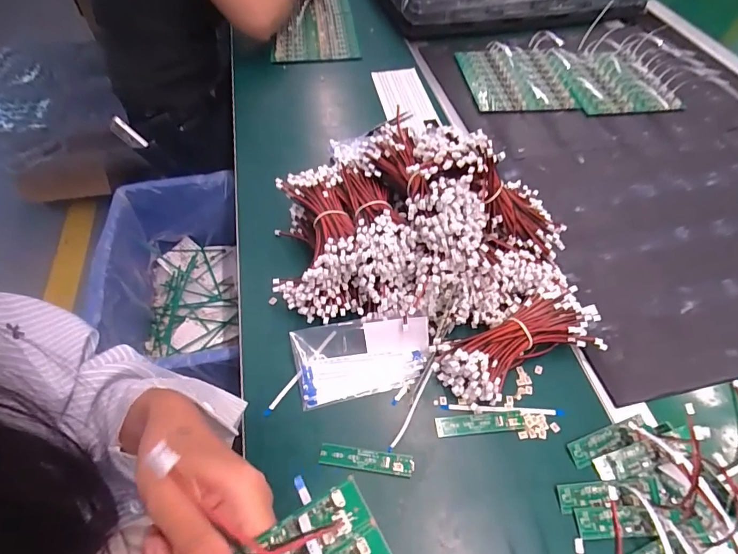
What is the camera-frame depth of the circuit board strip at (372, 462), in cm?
38.5
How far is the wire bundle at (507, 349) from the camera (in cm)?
42.8
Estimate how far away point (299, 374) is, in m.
0.432
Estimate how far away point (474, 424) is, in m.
0.403
